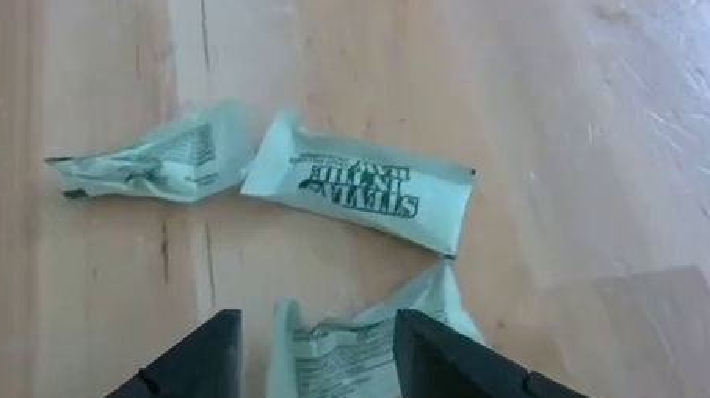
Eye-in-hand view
If the gripper were to line up with the pale green printed packet at (187, 160), would it shift left or right? Answer in a sentence.
Relative to the end effector, the pale green printed packet at (187, 160) falls on the left.
In this camera frame, is the pale green printed packet at (187, 160) above or below where the gripper is pointing, i.e. should it move up or down? Answer in a sentence.
In the camera picture, the vertical way to aim at the pale green printed packet at (187, 160) is up.
